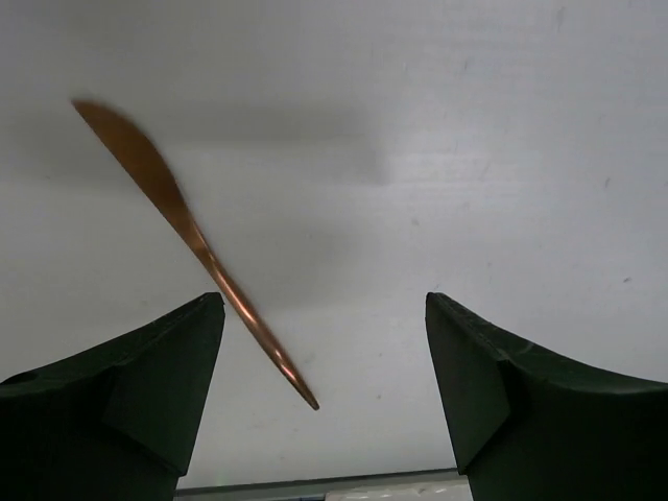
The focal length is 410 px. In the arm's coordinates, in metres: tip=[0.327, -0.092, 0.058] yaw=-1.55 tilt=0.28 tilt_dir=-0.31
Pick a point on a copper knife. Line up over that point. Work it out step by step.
Copper knife: pixel (198, 242)
Spot straight below the gripper: (314, 230)
Error right in the image ≈ -0.052 m
Error up in the image ≈ -0.003 m
Image right, in the arm's axes = (cos(yaw), sin(yaw)) = (cos(-1.55), sin(-1.55)) = (0.021, -1.000)
Image up, in the arm's axes = (-sin(yaw), cos(yaw)) = (1.000, 0.021)
Move = error right × image right + error up × image up = -0.052 × (0.021, -1.000) + (-0.003) × (1.000, 0.021) = (-0.004, 0.052) m
New position = tip + move = (0.327, -0.092) + (-0.004, 0.052) = (0.323, -0.040) m
Length of the move = √((-0.004)² + 0.052²) = 0.052 m
Lined up before the move (within 0.02 m)? 0.052 ≥ 0.02, so no
